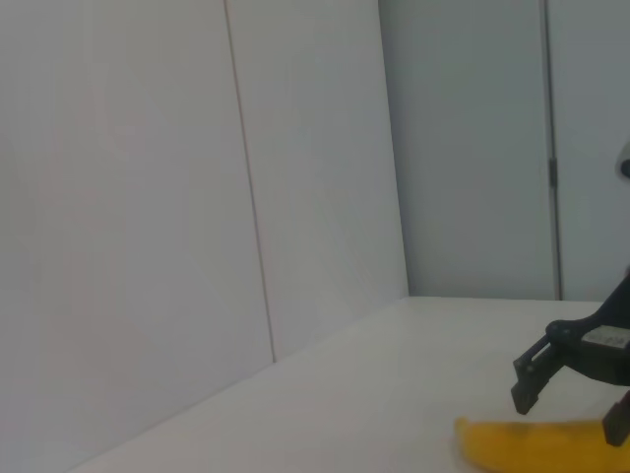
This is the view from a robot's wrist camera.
**Checking: how far is the point located at [532, 445] from my camera right now? No need to be exact. Tell me briefly.**
Its depth is about 441 mm.

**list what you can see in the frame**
A dark gripper, a yellow-orange object, a white surface, and white and grey panels behind it.

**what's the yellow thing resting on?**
on the white surface

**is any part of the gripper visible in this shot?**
Yes, its dark jaws are visible at the right edge.

